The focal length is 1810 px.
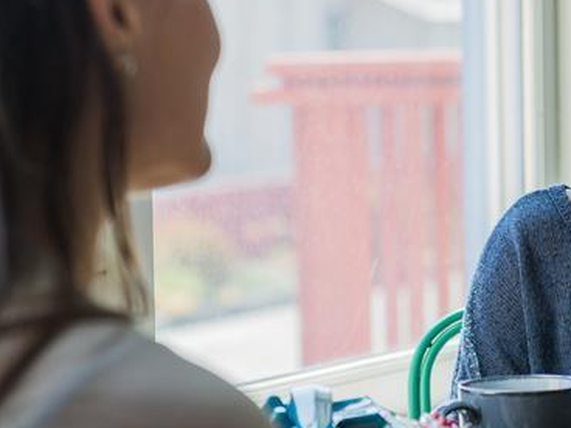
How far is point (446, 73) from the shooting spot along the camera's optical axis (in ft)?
7.88

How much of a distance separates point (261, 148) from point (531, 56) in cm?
37

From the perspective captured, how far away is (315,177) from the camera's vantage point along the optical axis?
242 cm

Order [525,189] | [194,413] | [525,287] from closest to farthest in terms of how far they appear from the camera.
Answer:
[194,413] < [525,287] < [525,189]

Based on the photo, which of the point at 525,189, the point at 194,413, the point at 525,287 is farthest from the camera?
the point at 525,189

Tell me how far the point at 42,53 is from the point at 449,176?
170 cm

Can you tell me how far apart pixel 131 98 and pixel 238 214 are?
1.42 meters

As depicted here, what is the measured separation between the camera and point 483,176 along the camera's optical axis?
2385 mm

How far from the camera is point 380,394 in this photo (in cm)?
225

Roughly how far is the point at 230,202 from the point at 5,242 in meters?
1.48

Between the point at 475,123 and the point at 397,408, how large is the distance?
40cm

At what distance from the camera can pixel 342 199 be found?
2.44 meters

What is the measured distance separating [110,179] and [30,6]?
0.29 ft

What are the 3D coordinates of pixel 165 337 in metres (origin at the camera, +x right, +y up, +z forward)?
(-0.13, -0.13, 1.99)

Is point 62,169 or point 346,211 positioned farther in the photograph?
point 346,211

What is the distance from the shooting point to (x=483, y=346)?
170 centimetres

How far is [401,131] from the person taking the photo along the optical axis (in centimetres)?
242

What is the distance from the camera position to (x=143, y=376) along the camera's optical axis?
73 centimetres

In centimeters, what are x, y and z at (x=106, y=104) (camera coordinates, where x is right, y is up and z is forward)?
(-8, 5, 79)

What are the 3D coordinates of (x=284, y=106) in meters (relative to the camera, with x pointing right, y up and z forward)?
(0.00, 0.14, 2.33)

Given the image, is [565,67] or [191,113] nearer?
[191,113]

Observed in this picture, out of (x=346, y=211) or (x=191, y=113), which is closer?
(x=191, y=113)

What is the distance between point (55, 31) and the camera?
766mm
